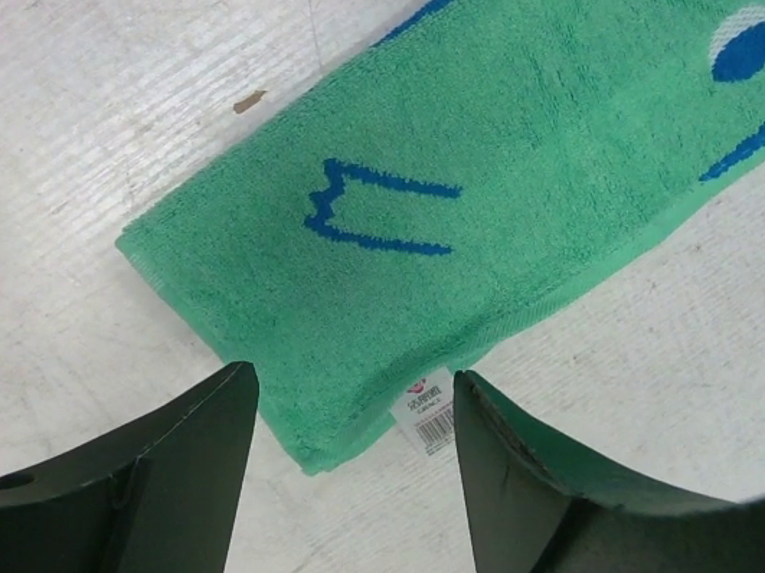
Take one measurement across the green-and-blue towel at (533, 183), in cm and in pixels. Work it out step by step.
True size ≈ 12.8 cm
Edge pixels: (411, 16), (604, 279)
Size in the image = √((604 − 411)² + (279 − 16)²) = 326 px
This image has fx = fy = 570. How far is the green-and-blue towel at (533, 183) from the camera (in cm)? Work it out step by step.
Depth = focal length × true size ÷ size in the image = 570 × 12.8 ÷ 326 = 22.4 cm
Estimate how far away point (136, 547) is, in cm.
7.8
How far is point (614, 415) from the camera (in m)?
0.262
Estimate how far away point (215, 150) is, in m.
0.198
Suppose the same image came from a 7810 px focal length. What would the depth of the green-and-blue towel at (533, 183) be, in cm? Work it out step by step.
Depth = focal length × true size ÷ size in the image = 7810 × 12.8 ÷ 326 = 306.7 cm
